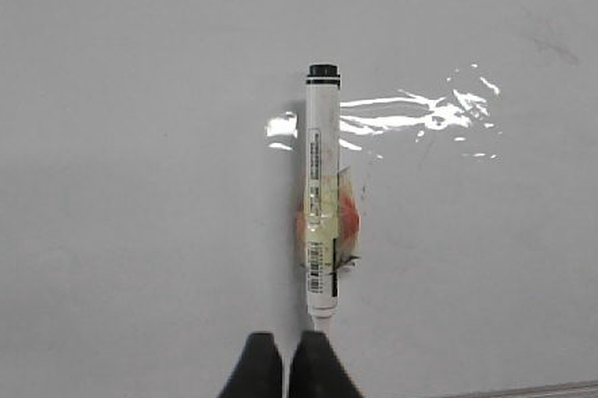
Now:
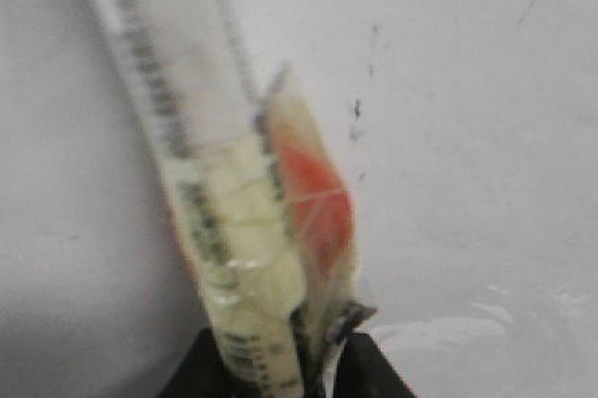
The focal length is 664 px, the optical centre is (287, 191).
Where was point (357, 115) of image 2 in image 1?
[363, 191]
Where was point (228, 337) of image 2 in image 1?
[312, 243]
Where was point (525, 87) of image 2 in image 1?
[422, 188]
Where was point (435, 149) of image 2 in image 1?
[390, 207]
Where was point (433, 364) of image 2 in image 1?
[390, 302]
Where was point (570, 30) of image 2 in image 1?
[436, 171]
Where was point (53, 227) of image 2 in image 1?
[257, 219]
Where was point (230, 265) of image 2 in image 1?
[319, 216]
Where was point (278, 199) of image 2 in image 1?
[337, 200]
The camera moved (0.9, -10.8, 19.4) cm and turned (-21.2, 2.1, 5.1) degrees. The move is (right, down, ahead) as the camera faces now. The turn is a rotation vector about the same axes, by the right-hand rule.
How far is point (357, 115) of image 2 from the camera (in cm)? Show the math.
Match in image 1: (363, 191)
Lens distortion: small
Corrected for the turn = (363, 191) rotated by (21.2, -2.1, -5.1) degrees = (331, -72)
Parallax in y = -72 − 115 = -187 px
Pixels from centre = -72 − 191 = -263 px
Depth = (focal length × move down − pixels from centre × move ahead) / parallax = (664 × (-10.8) − (-263) × 19.4) / (-187) = (-7171.2 − (-5102.2)) / (-187) = -2069 / (-187) = 11.1 cm
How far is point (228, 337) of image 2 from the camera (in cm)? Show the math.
Match in image 1: (312, 243)
Lens distortion: small
Corrected for the turn = (312, 243) rotated by (21.2, -2.1, -5.1) degrees = (281, -10)
Parallax in y = -10 − 337 = -347 px
Pixels from centre = -10 − 191 = -201 px
Depth = (focal length × move down − pixels from centre × move ahead) / parallax = (664 × (-10.8) − (-201) × 19.4) / (-347) = (-7171.2 − (-3899.4)) / (-347) = -3271.8 / (-347) = 9.4 cm
